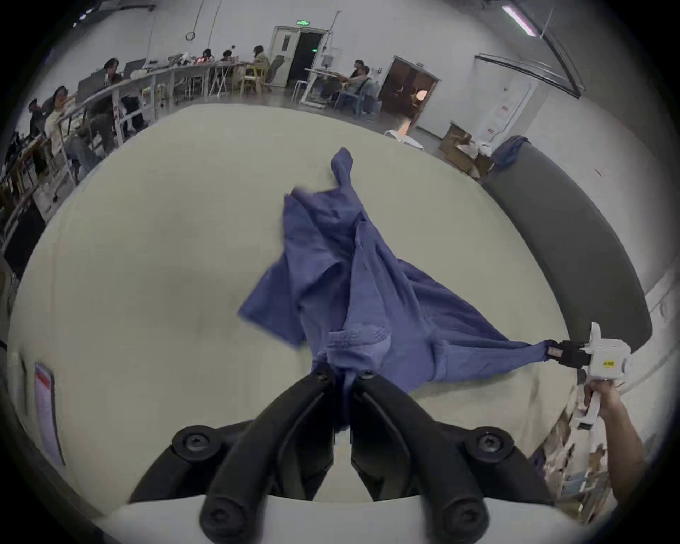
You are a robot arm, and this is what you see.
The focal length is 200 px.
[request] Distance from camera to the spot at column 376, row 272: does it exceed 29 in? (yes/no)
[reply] No
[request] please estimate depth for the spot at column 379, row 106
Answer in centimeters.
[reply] 420.8 cm
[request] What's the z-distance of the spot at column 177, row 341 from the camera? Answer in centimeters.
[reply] 17.4 cm
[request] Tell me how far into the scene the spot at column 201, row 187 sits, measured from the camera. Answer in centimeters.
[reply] 31.9 cm
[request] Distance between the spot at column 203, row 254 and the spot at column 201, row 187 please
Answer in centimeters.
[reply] 18.2 cm
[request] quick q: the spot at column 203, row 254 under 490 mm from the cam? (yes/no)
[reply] Yes
